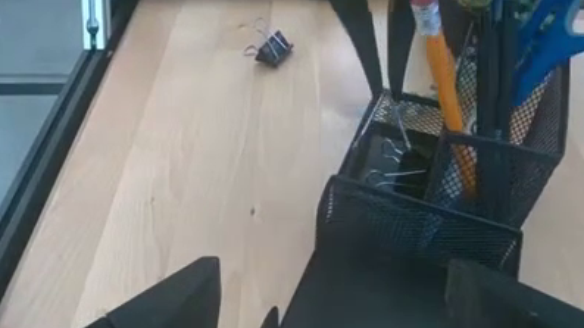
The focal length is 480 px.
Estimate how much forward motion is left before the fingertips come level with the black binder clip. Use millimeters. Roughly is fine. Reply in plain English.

Roughly 345mm.

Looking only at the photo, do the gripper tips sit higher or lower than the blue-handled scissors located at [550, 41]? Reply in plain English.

In the photo, the gripper tips appear lower than the blue-handled scissors located at [550, 41].

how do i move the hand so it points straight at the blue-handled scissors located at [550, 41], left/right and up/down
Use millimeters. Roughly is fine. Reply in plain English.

Adjust 110mm to the right and 49mm up.

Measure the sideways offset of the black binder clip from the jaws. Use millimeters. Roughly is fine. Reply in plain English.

28mm to the left to line up with the black binder clip.

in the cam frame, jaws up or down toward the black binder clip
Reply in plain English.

That's a move up.

